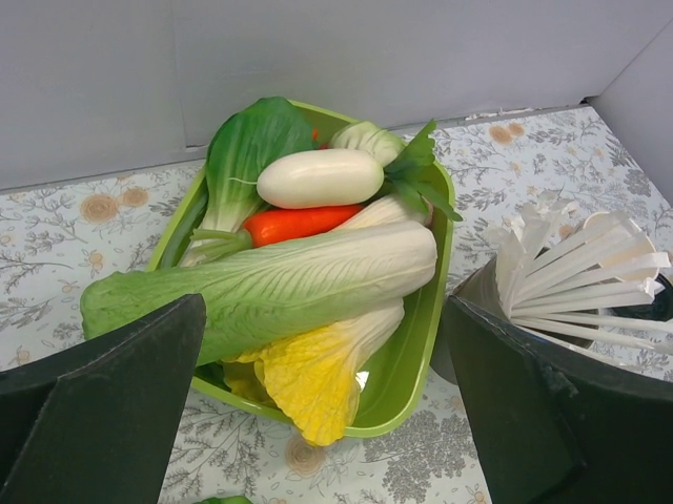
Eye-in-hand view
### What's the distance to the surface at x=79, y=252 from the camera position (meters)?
That's 0.447 m.

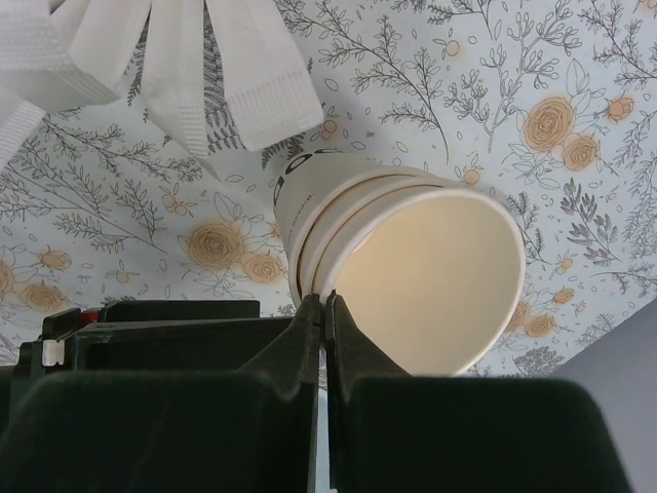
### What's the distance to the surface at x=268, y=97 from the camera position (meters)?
That's 0.066 m.

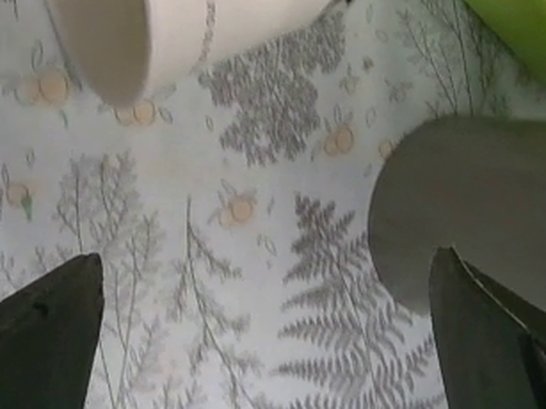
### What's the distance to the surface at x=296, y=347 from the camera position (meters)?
That's 0.329 m.

